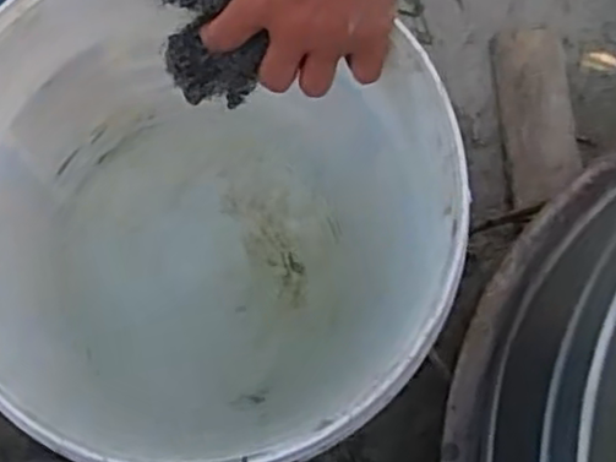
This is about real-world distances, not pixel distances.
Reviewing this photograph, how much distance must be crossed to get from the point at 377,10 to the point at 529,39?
0.459 m

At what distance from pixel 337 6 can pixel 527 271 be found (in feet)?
0.846

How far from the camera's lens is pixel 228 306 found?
0.778 metres

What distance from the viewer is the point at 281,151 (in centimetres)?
80.6

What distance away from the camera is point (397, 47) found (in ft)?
1.581

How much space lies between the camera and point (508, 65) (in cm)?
85.9

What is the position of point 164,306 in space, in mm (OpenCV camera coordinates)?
(-134, 68, 767)

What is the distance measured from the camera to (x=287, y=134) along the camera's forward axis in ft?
2.597

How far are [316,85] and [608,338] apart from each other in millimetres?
205

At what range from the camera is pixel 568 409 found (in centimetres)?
46.6

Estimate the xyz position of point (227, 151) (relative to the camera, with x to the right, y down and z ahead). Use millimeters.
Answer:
(-82, -78, 815)

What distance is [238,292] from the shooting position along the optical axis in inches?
30.83

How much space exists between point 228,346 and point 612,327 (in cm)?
39.0

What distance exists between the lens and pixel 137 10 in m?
0.526

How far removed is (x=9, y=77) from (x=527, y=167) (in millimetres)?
507

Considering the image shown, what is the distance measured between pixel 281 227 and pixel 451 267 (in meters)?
0.364

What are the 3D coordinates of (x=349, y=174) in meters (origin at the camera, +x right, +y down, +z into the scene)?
(0.030, -0.048, 0.700)

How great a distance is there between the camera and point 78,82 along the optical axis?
1.945 feet
